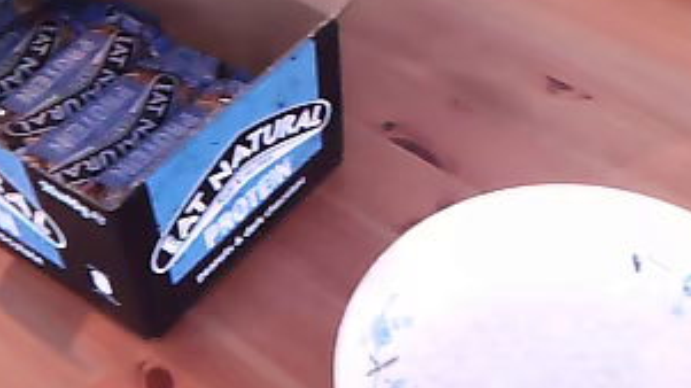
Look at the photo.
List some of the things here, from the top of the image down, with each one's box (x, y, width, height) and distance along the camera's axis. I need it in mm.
1. blue wrapped snack bar: [30, 69, 195, 119], 524 mm
2. blue wrapped snack bar: [80, 83, 161, 124], 484 mm

